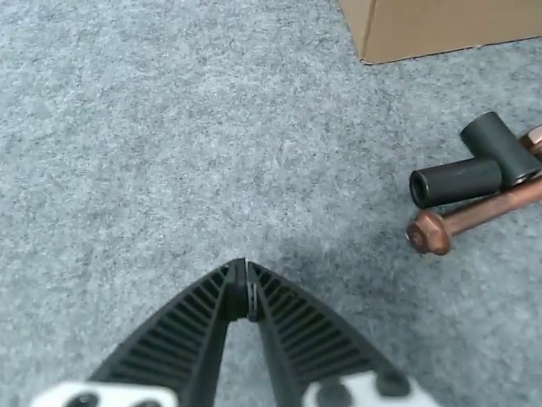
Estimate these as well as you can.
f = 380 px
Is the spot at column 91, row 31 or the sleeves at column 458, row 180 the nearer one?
sleeves at column 458, row 180

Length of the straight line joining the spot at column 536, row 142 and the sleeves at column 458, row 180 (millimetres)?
45

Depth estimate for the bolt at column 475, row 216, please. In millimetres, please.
166

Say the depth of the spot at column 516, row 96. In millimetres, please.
204

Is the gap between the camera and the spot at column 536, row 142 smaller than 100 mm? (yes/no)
No

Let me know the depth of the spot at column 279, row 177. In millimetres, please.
191

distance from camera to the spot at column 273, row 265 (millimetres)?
174

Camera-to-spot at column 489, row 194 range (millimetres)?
172

